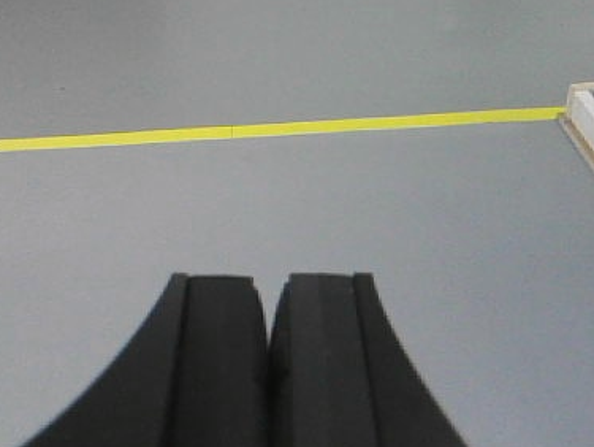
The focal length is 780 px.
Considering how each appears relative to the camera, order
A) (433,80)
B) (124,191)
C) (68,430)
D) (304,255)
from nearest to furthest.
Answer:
(68,430) → (304,255) → (124,191) → (433,80)

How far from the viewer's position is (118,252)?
1475mm

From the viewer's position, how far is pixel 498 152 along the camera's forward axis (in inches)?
66.33

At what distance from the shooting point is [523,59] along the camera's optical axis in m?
2.01

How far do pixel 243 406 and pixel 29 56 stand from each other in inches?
87.66

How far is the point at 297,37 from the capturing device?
2.16 meters

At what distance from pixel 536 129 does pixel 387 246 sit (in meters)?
0.53

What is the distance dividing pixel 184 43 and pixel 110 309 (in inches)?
40.93

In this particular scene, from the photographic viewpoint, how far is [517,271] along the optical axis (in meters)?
1.40

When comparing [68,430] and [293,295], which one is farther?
[293,295]

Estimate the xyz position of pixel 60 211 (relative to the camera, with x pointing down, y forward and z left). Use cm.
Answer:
(-2.4, 157.9, 47.8)

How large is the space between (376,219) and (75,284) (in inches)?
22.58

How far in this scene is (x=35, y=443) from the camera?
9.6 centimetres

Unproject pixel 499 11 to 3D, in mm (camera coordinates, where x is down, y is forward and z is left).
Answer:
(-613, 2230, -589)

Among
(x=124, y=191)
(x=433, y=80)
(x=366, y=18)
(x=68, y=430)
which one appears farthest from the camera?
(x=366, y=18)

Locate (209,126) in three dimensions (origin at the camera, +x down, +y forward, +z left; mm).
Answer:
(-228, 1812, 204)

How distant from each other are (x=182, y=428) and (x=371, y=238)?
138.8 centimetres

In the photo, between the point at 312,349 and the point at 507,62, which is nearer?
the point at 312,349

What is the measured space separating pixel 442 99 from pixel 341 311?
1.81 m

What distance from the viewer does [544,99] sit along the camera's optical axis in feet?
6.08

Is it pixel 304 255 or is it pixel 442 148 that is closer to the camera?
pixel 304 255

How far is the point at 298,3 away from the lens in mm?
2342

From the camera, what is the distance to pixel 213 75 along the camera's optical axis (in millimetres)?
2003
